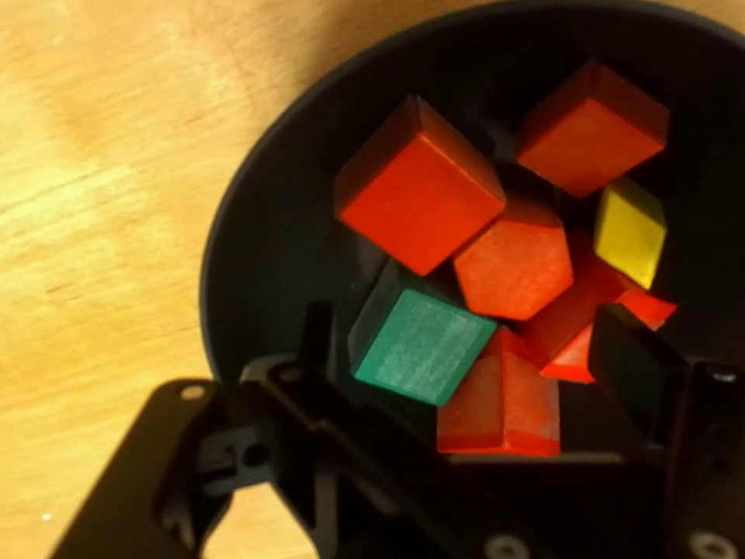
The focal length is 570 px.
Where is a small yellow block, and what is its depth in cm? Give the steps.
Pixel: (632, 233)
Endpoints: (595, 223), (663, 241)
Size in the image = sqrt((663 - 595)**2 + (241 - 223)**2) = 70 px
Physical size ~ 2.3 cm
Distance from the camera = focal length * physical size / size in the image = 570 * 2.3 / 70 = 18.7 cm
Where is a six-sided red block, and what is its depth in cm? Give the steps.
Pixel: (516, 268)
Endpoints: (475, 312), (559, 218)
Size in the image = sqrt((559 - 475)**2 + (312 - 218)**2) = 126 px
Physical size ~ 4.0 cm
Distance from the camera = focal length * physical size / size in the image = 570 * 4.0 / 126 = 18.1 cm
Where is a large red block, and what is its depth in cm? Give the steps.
Pixel: (422, 203)
Endpoints: (365, 144), (468, 240)
Size in the image = sqrt((468 - 365)**2 + (240 - 144)**2) = 141 px
Physical size ~ 4.3 cm
Distance from the camera = focal length * physical size / size in the image = 570 * 4.3 / 141 = 17.4 cm
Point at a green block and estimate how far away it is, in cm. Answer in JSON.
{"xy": [424, 347], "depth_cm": 19.4}
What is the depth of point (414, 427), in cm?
21.4
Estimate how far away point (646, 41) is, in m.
0.142
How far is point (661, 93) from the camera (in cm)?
16.1
